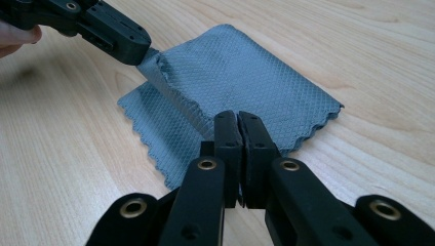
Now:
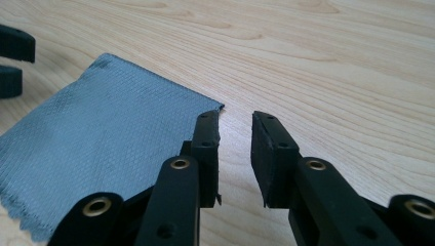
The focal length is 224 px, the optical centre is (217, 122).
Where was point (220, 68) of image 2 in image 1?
[354, 42]
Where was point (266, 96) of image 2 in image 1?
[404, 74]
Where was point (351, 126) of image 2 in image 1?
out of view
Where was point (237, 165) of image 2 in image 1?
[377, 125]
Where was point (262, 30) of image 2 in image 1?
[398, 15]
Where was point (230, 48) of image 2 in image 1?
[364, 27]
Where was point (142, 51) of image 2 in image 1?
[274, 17]
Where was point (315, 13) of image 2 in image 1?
out of view
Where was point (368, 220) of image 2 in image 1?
on the gripper
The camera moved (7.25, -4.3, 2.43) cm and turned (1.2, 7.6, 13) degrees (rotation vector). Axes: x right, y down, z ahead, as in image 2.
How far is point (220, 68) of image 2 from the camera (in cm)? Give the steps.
Same point in image 1: (354, 42)
Lens distortion: small
With the camera's turn undone = (354, 42) rotated by (-1.2, -7.6, -13) degrees = (296, 29)
Shift in x = 296 − 220 = 76 px
Pixels from centre = 296 − 217 = 79 px
Depth = (focal length × move right − pixels from centre × move ahead) ÷ shift = (224 × 7.25 − 79 × 2.43) ÷ 76 = (1624 − 191.97) ÷ 76 = 1432.03 ÷ 76 = 18.8 cm
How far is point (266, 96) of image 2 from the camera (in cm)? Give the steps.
Same point in image 1: (404, 74)
Lens distortion: small
With the camera's turn undone = (404, 74) rotated by (-1.2, -7.6, -13) degrees = (345, 49)
Shift in x = 345 − 266 = 79 px
Pixels from centre = 345 − 217 = 128 px
Depth = (focal length × move right − pixels from centre × move ahead) ÷ shift = (224 × 7.25 − 128 × 2.43) ÷ 79 = (1624 − 311.04) ÷ 79 = 1312.96 ÷ 79 = 16.6 cm
